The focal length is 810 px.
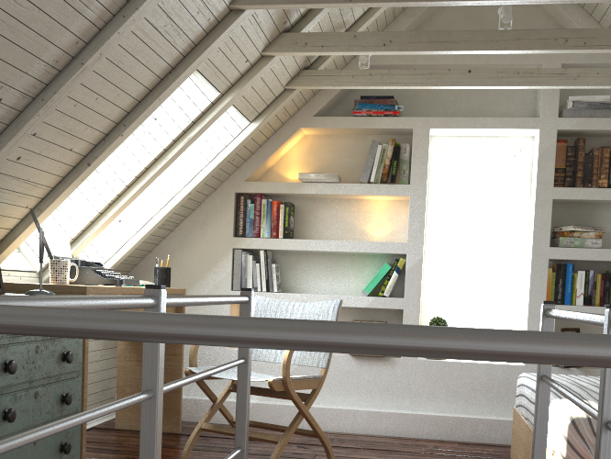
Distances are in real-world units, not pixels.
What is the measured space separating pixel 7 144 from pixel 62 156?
45 cm

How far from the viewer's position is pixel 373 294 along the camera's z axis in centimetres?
493

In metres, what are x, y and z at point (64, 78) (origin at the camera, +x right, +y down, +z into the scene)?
(-0.77, -0.48, 2.65)

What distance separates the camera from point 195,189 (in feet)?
14.7

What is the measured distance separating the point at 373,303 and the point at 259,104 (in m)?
1.32

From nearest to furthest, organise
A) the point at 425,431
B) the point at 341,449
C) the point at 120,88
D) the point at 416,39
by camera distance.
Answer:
the point at 120,88 → the point at 416,39 → the point at 341,449 → the point at 425,431

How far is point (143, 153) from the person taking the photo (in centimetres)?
382

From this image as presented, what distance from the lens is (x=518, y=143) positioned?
4875 mm

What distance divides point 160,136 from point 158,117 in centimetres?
8

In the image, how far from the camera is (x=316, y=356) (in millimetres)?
3724

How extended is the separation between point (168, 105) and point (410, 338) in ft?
11.1

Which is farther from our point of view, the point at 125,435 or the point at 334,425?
the point at 334,425

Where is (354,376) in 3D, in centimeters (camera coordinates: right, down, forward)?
(29, 87, 470)

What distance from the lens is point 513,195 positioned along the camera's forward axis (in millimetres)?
4948

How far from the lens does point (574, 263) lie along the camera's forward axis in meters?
4.77

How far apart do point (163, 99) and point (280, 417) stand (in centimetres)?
217

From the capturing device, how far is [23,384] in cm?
259

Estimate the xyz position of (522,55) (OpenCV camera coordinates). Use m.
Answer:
(1.20, -0.95, 4.71)

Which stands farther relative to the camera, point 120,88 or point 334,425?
point 334,425

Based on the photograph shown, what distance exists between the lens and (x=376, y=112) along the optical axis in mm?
4805

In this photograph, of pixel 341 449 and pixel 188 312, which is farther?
pixel 188 312

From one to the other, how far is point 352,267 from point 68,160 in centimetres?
221

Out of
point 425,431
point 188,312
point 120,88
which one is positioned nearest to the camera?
point 120,88
